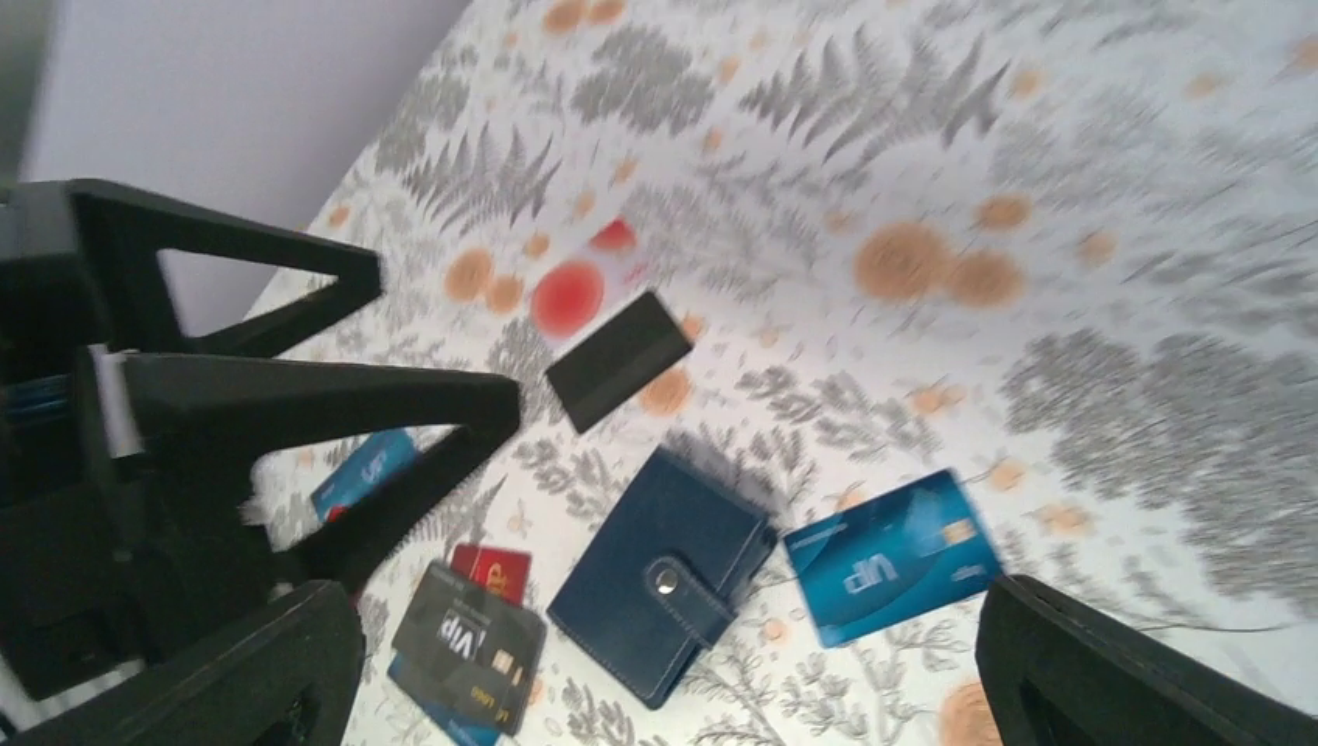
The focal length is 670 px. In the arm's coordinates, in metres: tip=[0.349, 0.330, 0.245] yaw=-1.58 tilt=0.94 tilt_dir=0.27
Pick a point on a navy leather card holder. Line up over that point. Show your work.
Navy leather card holder: pixel (684, 543)
Going straight down, the gripper lands at: (874, 669)
Error right in the picture ≈ -0.080 m
Error up in the picture ≈ 0.056 m
Picture right, in the arm's axes = (cos(yaw), sin(yaw)) = (cos(-1.58), sin(-1.58)) = (-0.009, -1.000)
Picture up, in the arm's axes = (-sin(yaw), cos(yaw)) = (1.000, -0.009)
Move = error right · picture right + error up · picture up = -0.080 · (-0.009, -1.000) + 0.056 · (1.000, -0.009) = (0.057, 0.079) m
Goal = tip + move = (0.349, 0.330) + (0.057, 0.079) = (0.406, 0.409) m
Distance to move = √(0.057² + 0.079²) = 0.097 m
Lined up before the move (within 0.02 m)? 0.097 ≥ 0.02, so no
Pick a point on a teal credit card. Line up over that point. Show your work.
Teal credit card: pixel (894, 558)
Going straight down, the gripper lands at: (874, 669)
Error right in the picture ≈ 0.015 m
Error up in the picture ≈ 0.046 m
Picture right, in the arm's axes = (cos(yaw), sin(yaw)) = (cos(-1.58), sin(-1.58)) = (-0.009, -1.000)
Picture up, in the arm's axes = (-sin(yaw), cos(yaw)) = (1.000, -0.009)
Move = error right · picture right + error up · picture up = 0.015 · (-0.009, -1.000) + 0.046 · (1.000, -0.009) = (0.046, -0.015) m
Goal = tip + move = (0.349, 0.330) + (0.046, -0.015) = (0.395, 0.315) m
Distance to move = √(0.046² + (-0.015)²) = 0.048 m
Lined up before the move (within 0.02 m)? 0.048 ≥ 0.02, so no
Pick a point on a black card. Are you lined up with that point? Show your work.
Black card: pixel (468, 641)
Going straight down, the gripper lands at: (874, 669)
Error right in the picture ≈ -0.213 m
Error up in the picture ≈ 0.016 m
Picture right, in the arm's axes = (cos(yaw), sin(yaw)) = (cos(-1.58), sin(-1.58)) = (-0.009, -1.000)
Picture up, in the arm's axes = (-sin(yaw), cos(yaw)) = (1.000, -0.009)
Move = error right · picture right + error up · picture up = -0.213 · (-0.009, -1.000) + 0.016 · (1.000, -0.009) = (0.018, 0.213) m
Goal = tip + move = (0.349, 0.330) + (0.018, 0.213) = (0.367, 0.543) m
Distance to move = √(0.018² + 0.213²) = 0.214 m
Lined up (within 0.02 m)? 0.214 ≥ 0.02, so no
